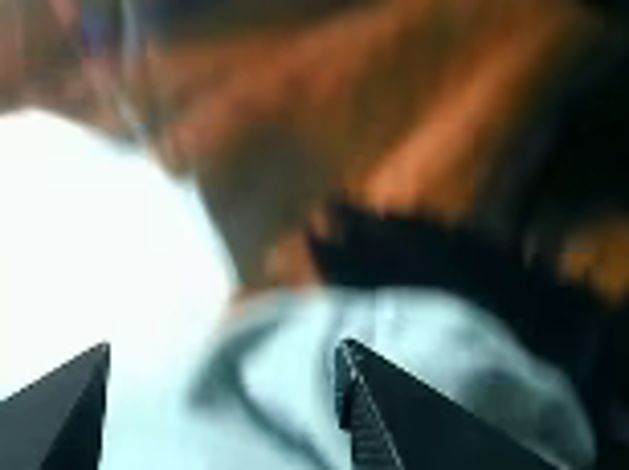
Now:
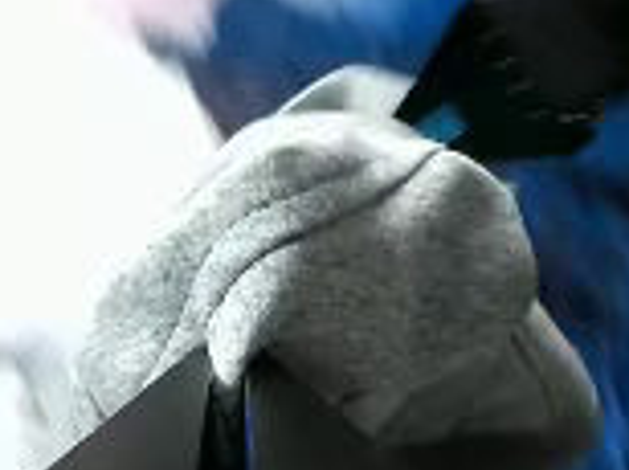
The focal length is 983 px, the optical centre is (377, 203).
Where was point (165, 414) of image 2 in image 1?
on the gripper
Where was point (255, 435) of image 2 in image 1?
on the gripper
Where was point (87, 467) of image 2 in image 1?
on the gripper
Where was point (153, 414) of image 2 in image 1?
on the gripper
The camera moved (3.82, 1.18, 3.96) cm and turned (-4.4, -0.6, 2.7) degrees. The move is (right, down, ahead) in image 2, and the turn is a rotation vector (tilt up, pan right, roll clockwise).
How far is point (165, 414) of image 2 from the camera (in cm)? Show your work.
In image 1: it moves with the camera, so can't triangulate
Depth by eye ~ 12.8 cm
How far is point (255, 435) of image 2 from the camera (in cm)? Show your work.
In image 1: it moves with the camera, so can't triangulate
Depth by eye ~ 12.4 cm
